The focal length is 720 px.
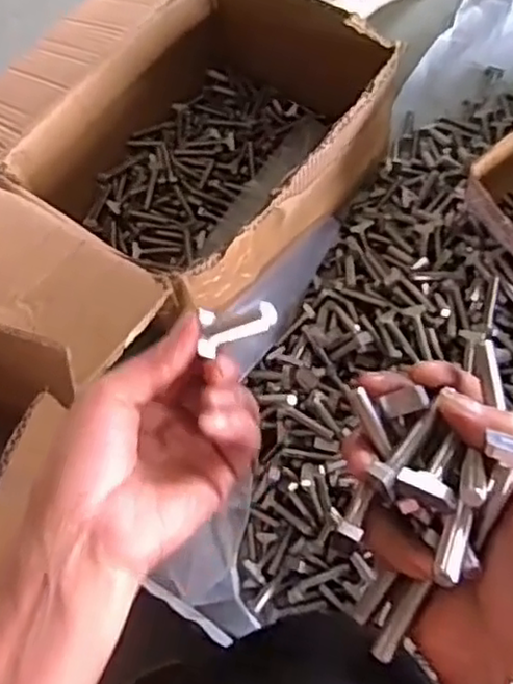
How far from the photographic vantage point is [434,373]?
32.0 centimetres

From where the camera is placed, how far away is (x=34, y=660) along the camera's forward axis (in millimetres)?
280

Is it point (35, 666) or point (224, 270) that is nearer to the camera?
point (35, 666)

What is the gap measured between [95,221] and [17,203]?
169 millimetres

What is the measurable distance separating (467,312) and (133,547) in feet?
1.539

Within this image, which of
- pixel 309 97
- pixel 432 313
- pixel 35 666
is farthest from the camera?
pixel 309 97

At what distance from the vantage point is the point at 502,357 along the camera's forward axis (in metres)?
0.665

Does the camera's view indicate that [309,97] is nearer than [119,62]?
No

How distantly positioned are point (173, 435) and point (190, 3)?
567 millimetres

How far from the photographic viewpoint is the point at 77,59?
0.694m

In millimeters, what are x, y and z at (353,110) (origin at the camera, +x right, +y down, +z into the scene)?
(89, -214, 642)

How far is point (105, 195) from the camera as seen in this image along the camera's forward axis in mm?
801

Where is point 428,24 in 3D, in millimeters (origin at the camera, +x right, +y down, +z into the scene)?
(225, -417, 903)

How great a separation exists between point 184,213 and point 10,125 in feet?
0.665

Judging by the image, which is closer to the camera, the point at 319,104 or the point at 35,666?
the point at 35,666

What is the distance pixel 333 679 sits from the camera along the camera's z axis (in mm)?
306

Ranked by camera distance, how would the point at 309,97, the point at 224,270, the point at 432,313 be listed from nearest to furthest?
the point at 224,270, the point at 432,313, the point at 309,97

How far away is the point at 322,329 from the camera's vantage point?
2.335 ft

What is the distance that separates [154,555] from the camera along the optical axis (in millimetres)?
305

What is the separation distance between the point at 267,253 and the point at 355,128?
0.472 ft

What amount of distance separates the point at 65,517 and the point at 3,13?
984 mm

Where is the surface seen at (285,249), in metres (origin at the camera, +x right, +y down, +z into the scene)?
(0.028, -0.092, 0.695)

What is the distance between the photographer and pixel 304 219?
69.0 centimetres
